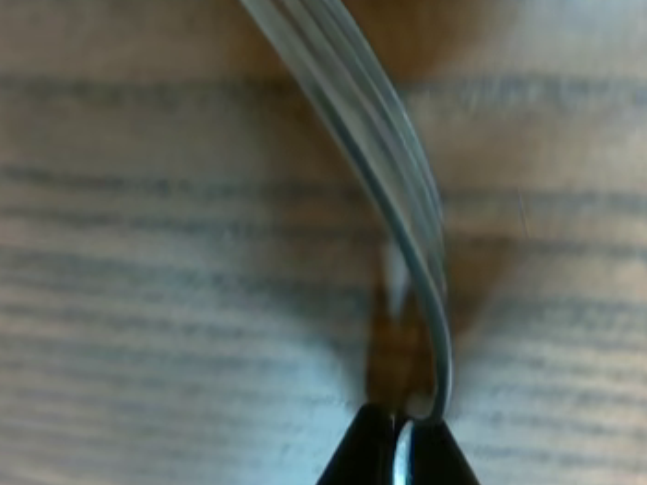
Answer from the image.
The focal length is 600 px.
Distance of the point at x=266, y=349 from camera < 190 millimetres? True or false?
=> True
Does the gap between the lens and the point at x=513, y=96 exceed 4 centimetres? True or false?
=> True
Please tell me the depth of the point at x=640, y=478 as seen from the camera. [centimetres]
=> It's about 10.1 centimetres away.
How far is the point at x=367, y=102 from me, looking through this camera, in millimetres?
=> The camera is 70 millimetres from the point at x=367, y=102.
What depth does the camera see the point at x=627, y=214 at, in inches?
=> Somewhere near 2.9 inches.
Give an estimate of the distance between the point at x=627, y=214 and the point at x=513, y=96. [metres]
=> Somewhere around 0.023 metres.
